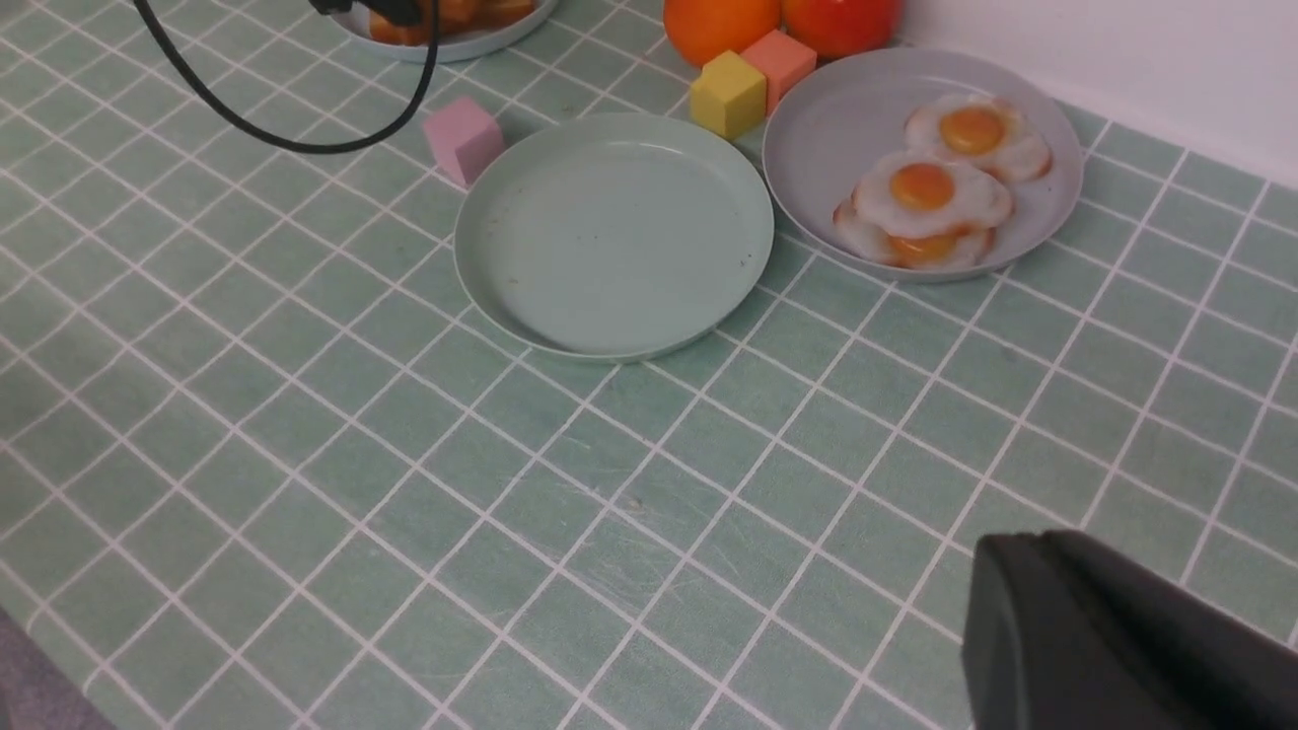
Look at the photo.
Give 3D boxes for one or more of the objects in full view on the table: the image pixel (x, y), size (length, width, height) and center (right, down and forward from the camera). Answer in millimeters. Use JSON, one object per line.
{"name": "green plate", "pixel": [616, 237], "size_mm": [177, 173, 18], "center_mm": [-20, -79, 553]}
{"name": "pink cube", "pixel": [463, 139], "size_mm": [37, 36, 41], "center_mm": [-114, -135, 585]}
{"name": "yellow cube", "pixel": [728, 98], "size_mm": [39, 34, 42], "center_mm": [49, -165, 589]}
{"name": "gray plate", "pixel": [852, 112], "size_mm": [185, 169, 18], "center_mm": [168, -129, 569]}

